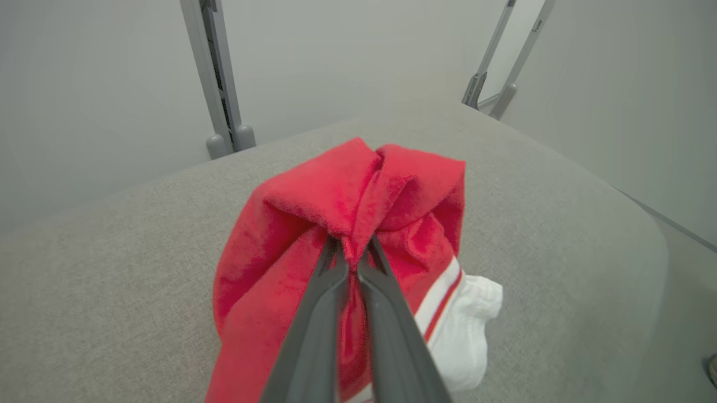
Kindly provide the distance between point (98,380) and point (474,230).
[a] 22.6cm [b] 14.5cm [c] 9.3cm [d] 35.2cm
[d]
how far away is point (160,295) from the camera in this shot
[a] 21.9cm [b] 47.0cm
[a]
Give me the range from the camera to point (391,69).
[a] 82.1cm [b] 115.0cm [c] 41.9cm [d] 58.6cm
[a]
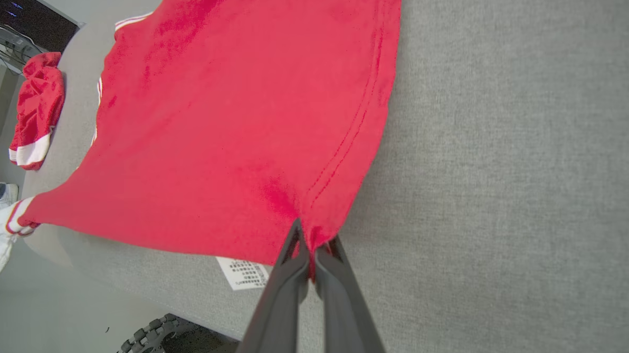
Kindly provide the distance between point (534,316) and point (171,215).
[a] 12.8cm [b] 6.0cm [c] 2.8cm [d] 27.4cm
[d]
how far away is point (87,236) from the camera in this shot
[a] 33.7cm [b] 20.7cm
[a]
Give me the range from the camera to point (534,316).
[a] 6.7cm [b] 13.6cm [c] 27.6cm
[b]
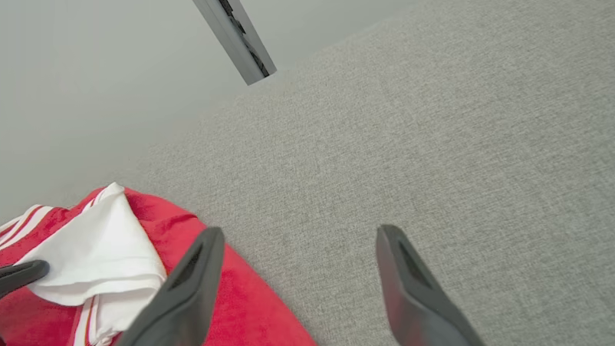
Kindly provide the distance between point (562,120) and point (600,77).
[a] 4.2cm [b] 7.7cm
[a]
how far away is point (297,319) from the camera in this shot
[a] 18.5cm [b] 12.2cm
[a]
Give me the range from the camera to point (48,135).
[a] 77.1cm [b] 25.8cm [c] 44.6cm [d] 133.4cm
[a]
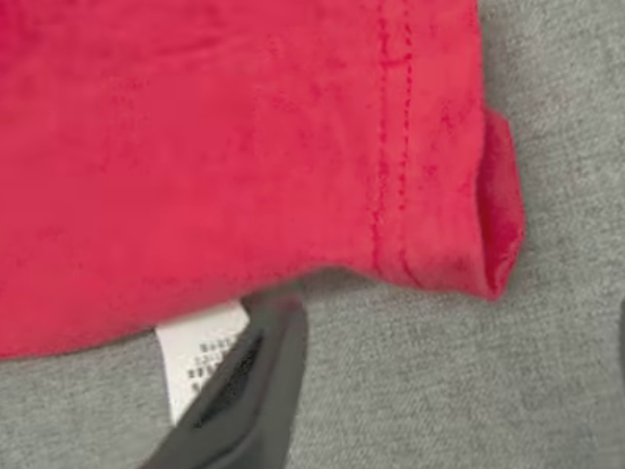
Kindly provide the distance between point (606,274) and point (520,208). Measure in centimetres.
1.9cm
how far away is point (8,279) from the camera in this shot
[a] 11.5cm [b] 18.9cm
[b]
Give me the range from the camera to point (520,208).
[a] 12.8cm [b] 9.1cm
[a]
